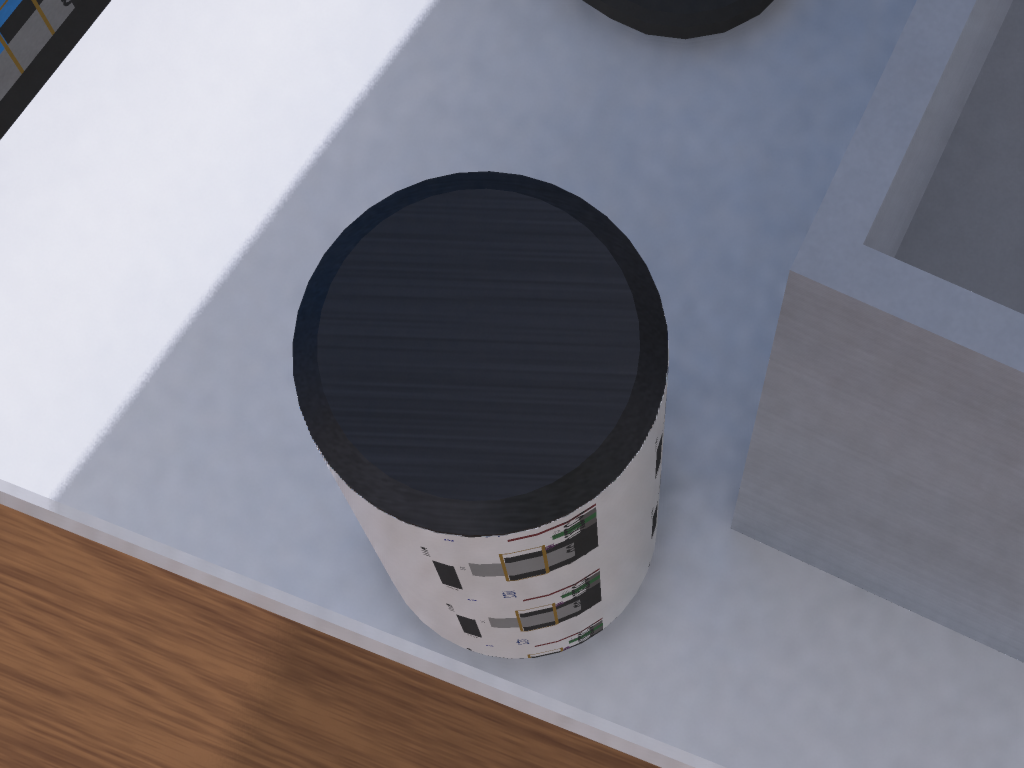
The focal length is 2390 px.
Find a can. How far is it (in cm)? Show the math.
Position in the image: (492, 405)
Endpoints: (298, 400), (663, 426)
Apparent size = √((663 − 298)² + (426 − 400)²) = 366 px
Actual size ≈ 5.2 cm
Depth = focal length × actual size / apparent size = 2390 × 5.2 / 366 = 34.0 cm
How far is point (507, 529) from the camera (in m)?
0.330
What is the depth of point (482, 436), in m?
0.329
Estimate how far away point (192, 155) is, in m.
0.484
